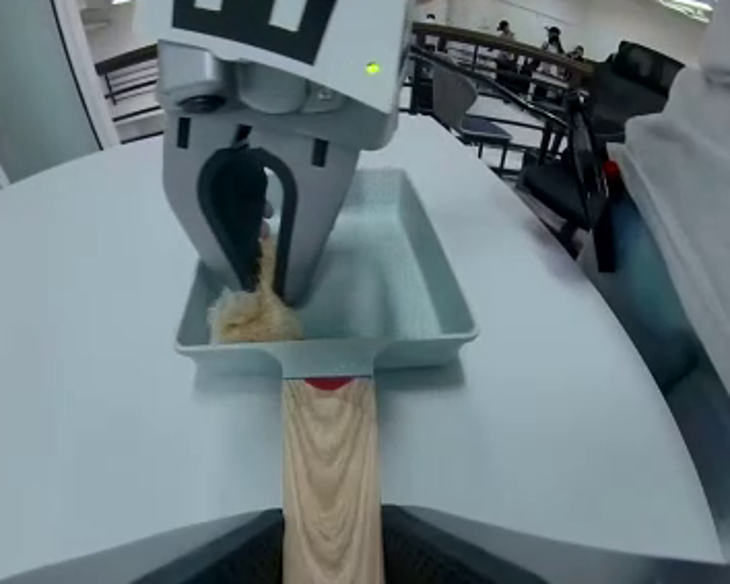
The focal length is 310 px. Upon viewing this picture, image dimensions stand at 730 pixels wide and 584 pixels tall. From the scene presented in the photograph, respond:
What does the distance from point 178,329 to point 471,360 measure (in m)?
0.169

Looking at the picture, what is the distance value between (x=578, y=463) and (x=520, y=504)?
4.5cm

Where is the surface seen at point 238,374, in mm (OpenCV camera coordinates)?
(-71, 45, 158)

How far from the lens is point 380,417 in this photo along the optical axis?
150 millimetres

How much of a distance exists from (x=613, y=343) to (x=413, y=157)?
12.44 inches

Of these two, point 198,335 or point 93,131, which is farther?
point 93,131

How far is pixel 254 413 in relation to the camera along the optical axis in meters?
0.143

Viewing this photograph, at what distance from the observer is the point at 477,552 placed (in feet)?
0.179

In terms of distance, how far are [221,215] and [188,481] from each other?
140mm

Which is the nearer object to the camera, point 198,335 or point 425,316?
point 198,335

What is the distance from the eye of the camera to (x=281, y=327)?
6.52 inches

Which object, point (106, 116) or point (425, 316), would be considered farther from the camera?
point (106, 116)

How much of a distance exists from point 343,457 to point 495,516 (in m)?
0.084

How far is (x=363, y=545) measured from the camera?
0.257 ft

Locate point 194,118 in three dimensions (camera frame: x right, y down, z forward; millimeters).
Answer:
(-74, -83, 125)

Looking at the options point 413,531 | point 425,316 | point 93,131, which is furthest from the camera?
point 93,131

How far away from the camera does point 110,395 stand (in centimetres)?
13.8

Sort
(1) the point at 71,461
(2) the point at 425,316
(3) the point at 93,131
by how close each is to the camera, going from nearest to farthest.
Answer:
(1) the point at 71,461 → (2) the point at 425,316 → (3) the point at 93,131

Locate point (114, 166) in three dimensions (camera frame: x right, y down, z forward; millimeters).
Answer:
(-355, -204, 370)

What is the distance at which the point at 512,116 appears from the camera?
1.546 metres

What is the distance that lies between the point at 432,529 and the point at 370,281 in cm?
17.3

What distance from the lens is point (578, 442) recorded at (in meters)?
0.144

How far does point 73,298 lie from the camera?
19.0 cm
